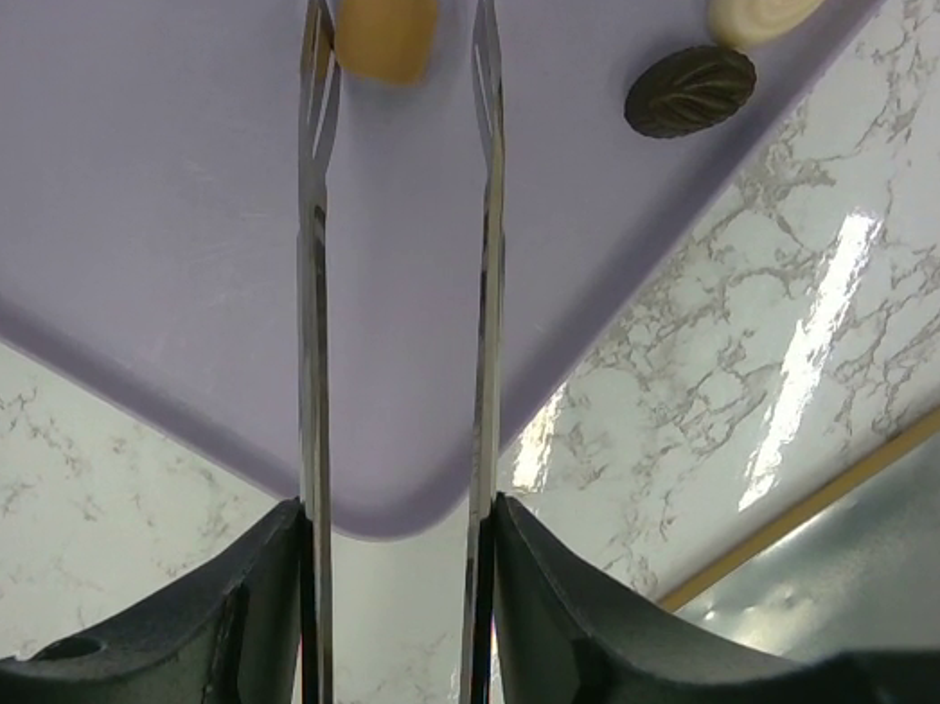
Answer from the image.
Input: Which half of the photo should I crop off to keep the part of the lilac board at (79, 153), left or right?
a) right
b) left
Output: a
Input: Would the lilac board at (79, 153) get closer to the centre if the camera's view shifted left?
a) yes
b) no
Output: a
